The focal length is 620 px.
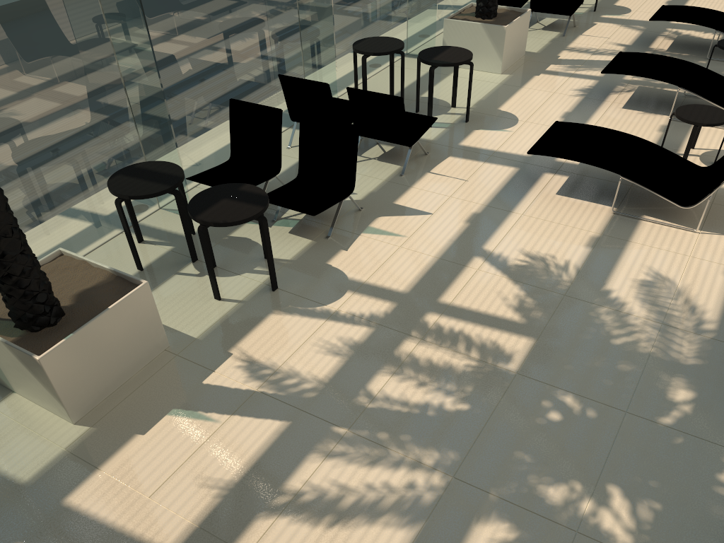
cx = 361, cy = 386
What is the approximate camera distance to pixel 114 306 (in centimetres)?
444

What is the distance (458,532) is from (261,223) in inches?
117

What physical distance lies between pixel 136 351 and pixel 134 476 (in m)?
1.11

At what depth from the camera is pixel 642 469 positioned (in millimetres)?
4048

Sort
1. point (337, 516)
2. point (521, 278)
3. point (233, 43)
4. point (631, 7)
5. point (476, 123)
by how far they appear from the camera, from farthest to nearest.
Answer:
1. point (631, 7)
2. point (476, 123)
3. point (233, 43)
4. point (521, 278)
5. point (337, 516)

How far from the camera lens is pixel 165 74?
20.3 feet

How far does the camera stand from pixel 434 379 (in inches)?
185

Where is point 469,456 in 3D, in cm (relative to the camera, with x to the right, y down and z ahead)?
(73, 47, 417)

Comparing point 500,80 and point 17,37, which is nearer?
point 17,37

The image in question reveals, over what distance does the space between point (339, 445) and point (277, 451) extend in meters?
0.43

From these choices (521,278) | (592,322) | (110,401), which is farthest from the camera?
(521,278)

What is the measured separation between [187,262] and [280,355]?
5.67 ft

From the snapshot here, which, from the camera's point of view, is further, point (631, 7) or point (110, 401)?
point (631, 7)

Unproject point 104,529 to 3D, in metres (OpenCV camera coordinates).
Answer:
(-1.61, 0.90, 3.86)

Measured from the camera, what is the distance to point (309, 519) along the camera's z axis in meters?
3.86

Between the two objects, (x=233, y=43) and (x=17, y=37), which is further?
(x=233, y=43)

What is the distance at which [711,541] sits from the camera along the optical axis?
144 inches

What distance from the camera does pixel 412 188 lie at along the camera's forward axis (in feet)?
22.5

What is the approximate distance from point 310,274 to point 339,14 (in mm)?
4653

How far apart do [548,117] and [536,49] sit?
2785mm

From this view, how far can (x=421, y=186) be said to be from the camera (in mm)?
6897

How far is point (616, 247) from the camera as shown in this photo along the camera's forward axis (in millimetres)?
5896

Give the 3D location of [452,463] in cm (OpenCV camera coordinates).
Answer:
(60, 52, 414)
